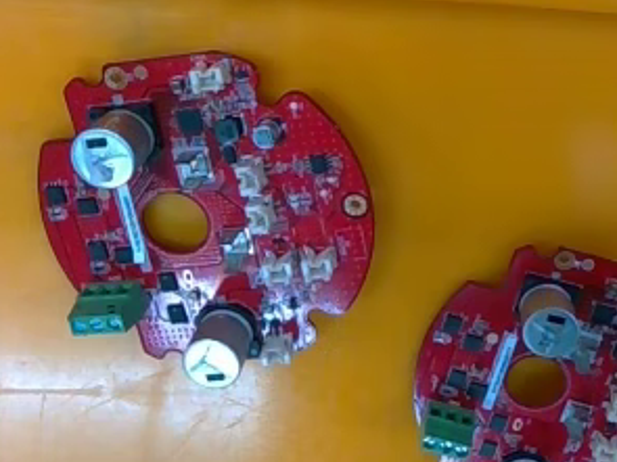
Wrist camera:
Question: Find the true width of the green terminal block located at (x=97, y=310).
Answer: 1.4 centimetres

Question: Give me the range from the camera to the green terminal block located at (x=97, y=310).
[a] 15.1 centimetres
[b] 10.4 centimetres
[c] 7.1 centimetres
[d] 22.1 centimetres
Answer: d

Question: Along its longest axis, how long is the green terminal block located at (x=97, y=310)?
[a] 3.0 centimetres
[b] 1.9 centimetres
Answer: b

